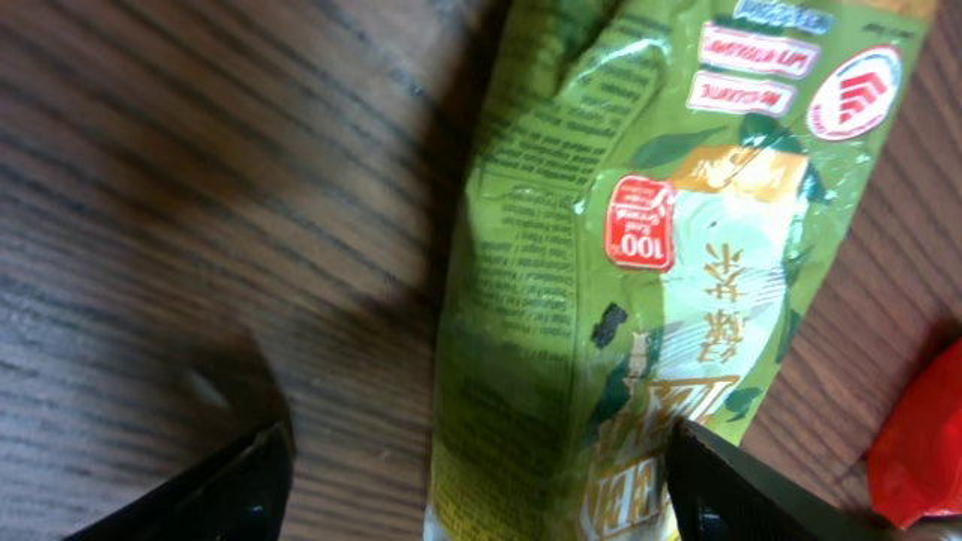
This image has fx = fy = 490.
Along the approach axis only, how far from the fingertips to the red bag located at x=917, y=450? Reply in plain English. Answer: The axial distance from the jaws to the red bag located at x=917, y=450 is 8.3 cm.
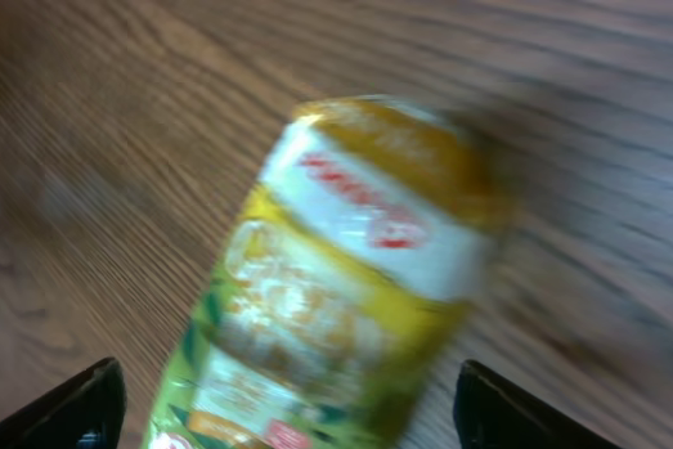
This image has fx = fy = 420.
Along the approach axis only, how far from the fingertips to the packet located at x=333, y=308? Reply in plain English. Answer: The axial distance from the jaws to the packet located at x=333, y=308 is 0.7 cm.
